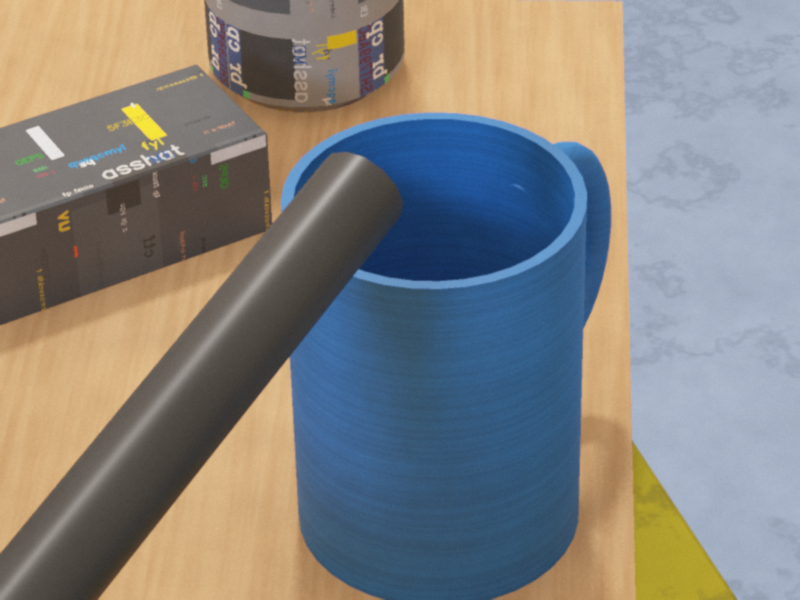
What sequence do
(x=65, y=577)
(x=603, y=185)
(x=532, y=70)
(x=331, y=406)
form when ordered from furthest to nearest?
(x=532, y=70)
(x=603, y=185)
(x=331, y=406)
(x=65, y=577)

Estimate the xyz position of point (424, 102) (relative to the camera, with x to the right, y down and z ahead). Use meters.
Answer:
(0.008, -0.065, 0.919)

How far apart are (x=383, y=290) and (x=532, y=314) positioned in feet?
0.127

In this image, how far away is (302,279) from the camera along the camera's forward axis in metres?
0.617

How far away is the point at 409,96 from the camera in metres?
0.922

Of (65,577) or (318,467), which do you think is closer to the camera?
(65,577)

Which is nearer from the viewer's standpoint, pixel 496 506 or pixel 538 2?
pixel 496 506

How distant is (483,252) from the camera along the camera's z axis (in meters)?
0.747

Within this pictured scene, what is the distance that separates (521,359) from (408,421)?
32 millimetres

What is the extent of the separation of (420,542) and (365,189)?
0.395ft

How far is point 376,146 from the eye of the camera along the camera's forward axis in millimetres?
725

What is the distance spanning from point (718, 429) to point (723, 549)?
12.4cm

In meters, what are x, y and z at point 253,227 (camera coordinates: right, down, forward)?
(-0.045, -0.022, 0.858)

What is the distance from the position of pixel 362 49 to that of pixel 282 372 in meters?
0.140

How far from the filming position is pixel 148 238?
0.839 m

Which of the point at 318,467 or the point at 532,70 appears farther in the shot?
the point at 532,70

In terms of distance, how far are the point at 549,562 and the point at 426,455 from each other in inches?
2.36

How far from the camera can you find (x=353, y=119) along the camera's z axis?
35.90 inches

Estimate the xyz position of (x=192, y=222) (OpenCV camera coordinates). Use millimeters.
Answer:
(-63, -23, 844)

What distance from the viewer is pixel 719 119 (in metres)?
2.260

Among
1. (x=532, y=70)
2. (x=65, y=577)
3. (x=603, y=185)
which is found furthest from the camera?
(x=532, y=70)

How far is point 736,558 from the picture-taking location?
6.052 feet

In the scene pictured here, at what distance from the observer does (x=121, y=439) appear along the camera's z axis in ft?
1.925
